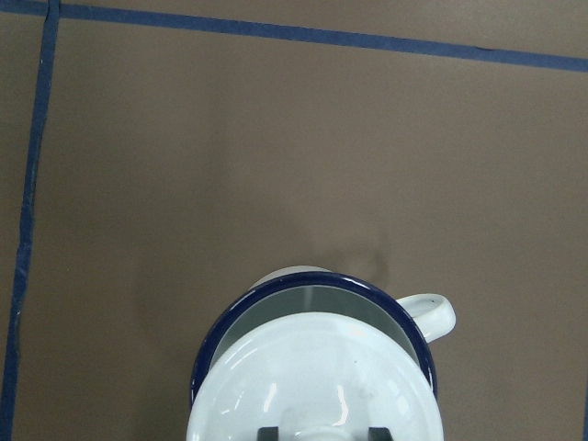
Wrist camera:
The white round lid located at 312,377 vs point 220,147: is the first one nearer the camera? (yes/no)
Yes.
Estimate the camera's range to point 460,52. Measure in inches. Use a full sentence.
From the viewpoint of this photo, point 460,52 is 11.8 inches away.
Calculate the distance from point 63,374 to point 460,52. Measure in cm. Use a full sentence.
The actual distance between point 63,374 and point 460,52 is close to 35.0 centimeters.
